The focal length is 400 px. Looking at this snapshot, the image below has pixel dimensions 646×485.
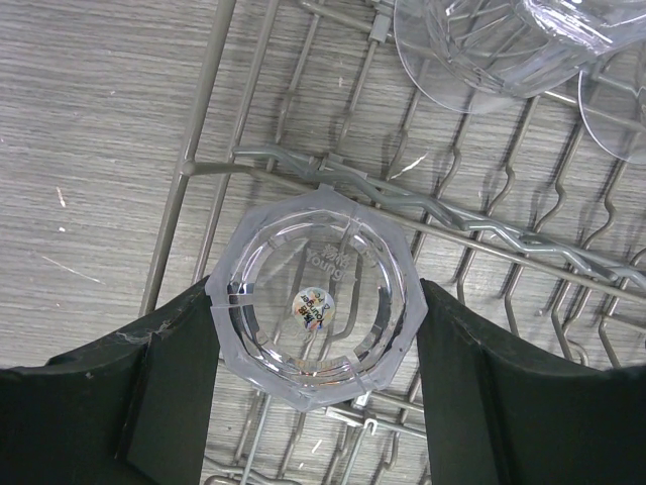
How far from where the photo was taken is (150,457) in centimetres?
8.4

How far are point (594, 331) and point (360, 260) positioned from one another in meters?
0.18

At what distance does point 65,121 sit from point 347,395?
0.646ft

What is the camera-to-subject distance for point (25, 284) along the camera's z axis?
0.724ft

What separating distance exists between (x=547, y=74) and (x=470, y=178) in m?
0.08

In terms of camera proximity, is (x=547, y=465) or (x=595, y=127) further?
(x=595, y=127)

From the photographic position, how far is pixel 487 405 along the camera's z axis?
8.0 cm

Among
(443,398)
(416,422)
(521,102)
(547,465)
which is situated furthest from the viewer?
(416,422)

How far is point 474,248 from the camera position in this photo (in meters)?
0.21

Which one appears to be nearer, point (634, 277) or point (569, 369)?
point (569, 369)

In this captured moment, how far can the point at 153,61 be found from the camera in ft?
0.65

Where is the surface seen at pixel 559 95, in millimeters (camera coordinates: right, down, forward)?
(120, -76, 199)

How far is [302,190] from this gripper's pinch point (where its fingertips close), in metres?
0.07

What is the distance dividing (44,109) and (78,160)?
0.03 m

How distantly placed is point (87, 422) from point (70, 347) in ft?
0.67

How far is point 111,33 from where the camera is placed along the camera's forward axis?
0.20 metres

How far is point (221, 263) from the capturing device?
12.5 centimetres

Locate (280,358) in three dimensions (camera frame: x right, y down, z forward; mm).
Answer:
(-14, 37, 127)

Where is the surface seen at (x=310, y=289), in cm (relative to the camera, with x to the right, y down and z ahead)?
(-0.4, 1.5, 12.9)

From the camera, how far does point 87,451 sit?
0.06 metres

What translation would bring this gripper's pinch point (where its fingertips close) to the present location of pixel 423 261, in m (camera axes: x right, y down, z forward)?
(0.057, -0.007, 0.068)

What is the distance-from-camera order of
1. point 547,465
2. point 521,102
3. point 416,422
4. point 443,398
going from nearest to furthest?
point 547,465 → point 443,398 → point 521,102 → point 416,422

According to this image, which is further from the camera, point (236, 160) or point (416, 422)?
point (416, 422)

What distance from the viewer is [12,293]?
0.727 feet

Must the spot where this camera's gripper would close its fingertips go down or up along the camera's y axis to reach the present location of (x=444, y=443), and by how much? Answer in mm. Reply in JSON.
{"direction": "down", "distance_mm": 37}

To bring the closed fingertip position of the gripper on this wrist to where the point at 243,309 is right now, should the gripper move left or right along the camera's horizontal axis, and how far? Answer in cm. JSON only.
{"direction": "left", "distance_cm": 2.3}

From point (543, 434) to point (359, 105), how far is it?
174mm
